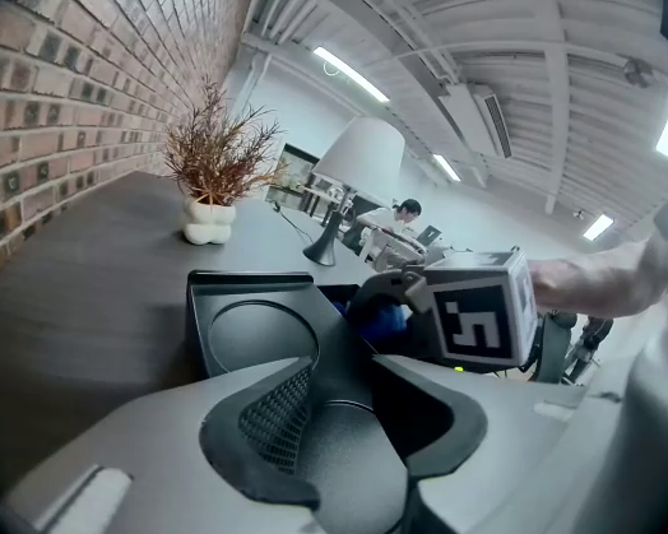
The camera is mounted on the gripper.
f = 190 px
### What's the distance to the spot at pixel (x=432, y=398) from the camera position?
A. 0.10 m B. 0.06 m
B. 0.06 m

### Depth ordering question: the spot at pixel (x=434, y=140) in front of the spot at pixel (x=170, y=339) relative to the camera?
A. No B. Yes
A. No

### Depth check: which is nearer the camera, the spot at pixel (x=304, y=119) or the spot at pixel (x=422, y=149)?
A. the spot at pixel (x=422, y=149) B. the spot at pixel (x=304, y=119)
B. the spot at pixel (x=304, y=119)

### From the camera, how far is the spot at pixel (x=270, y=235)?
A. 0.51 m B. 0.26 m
A. 0.51 m

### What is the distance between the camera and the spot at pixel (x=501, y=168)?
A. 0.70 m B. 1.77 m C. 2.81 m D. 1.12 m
C. 2.81 m

